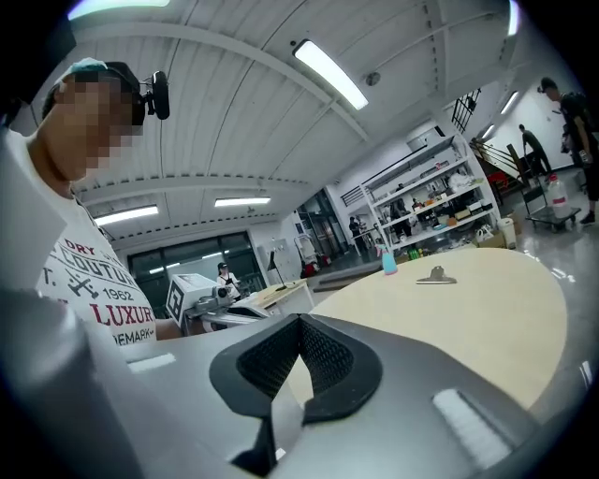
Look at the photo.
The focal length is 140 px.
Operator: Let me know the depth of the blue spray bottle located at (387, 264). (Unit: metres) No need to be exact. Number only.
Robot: 0.8
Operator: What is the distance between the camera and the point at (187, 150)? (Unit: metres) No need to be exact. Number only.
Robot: 1.4
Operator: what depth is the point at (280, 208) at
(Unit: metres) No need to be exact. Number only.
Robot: 4.5
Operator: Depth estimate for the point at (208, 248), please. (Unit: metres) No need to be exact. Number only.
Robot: 3.6
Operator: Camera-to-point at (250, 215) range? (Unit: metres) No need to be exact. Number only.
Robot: 4.2
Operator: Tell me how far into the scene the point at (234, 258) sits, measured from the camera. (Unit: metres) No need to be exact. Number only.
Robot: 3.9
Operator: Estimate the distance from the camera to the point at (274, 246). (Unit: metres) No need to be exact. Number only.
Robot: 4.1
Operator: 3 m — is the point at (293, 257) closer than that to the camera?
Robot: No
